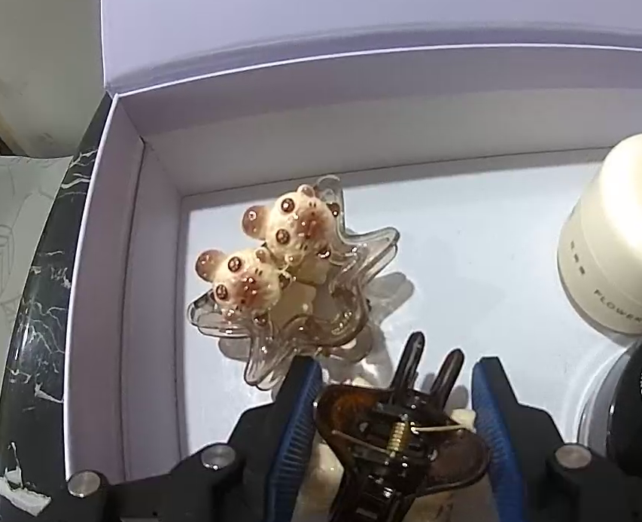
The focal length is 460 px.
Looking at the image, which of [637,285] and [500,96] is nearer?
[637,285]

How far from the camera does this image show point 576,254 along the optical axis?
12.5 centimetres

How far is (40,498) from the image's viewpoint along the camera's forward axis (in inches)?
5.14

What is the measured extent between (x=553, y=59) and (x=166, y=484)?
0.150m

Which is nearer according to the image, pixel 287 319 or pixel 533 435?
pixel 533 435

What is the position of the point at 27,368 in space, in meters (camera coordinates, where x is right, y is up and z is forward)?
(-0.119, -0.043, 0.154)

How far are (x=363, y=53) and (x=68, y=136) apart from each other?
2.138 ft

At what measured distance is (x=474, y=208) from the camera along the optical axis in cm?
15.7

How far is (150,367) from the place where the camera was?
5.01 inches

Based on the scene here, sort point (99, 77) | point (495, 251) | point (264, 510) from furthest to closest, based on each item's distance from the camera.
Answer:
point (99, 77), point (495, 251), point (264, 510)

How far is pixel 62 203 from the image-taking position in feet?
0.611

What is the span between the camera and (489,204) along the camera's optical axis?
15.7 cm

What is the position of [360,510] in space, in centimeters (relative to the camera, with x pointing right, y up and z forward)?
(0.7, -5.5, 9.2)

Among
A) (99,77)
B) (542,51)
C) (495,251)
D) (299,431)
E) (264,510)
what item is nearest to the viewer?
(264,510)

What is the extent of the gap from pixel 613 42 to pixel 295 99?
0.342 ft

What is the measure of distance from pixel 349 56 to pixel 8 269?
22.99 inches

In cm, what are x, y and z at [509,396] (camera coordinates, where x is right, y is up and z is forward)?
(4.2, -3.1, 9.6)

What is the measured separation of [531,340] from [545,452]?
65 mm

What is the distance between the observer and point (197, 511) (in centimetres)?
6.7

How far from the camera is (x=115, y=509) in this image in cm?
7.1

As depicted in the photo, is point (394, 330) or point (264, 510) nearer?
point (264, 510)

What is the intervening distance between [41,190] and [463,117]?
0.617 meters

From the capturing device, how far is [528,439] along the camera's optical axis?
81 millimetres
